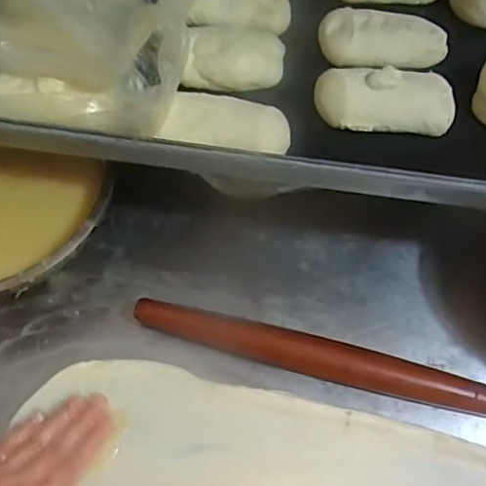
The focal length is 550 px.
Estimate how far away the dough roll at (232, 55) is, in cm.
45.3
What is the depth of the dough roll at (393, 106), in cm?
43.9
